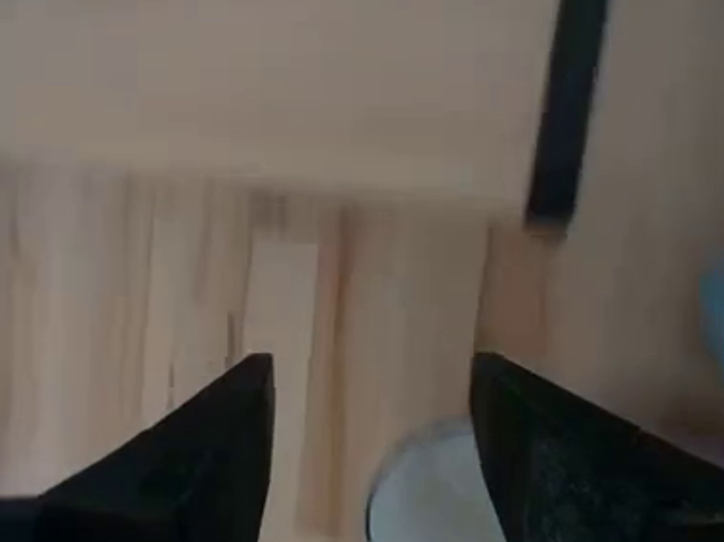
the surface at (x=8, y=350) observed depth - 422 mm
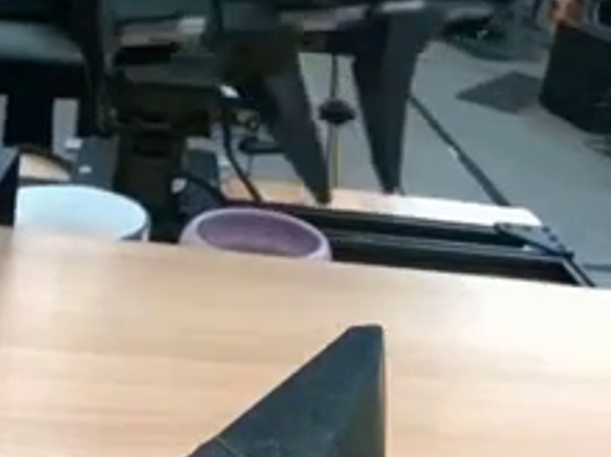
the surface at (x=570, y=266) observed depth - 760 mm
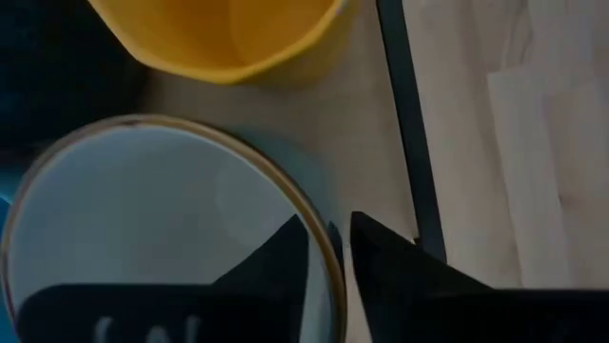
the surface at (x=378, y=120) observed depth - 171 mm
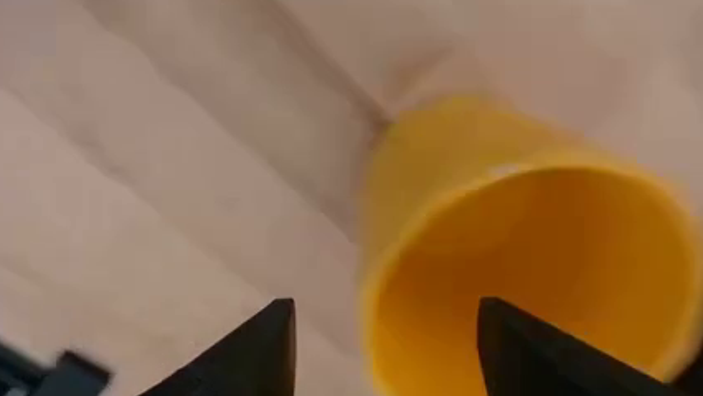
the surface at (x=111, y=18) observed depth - 187 mm
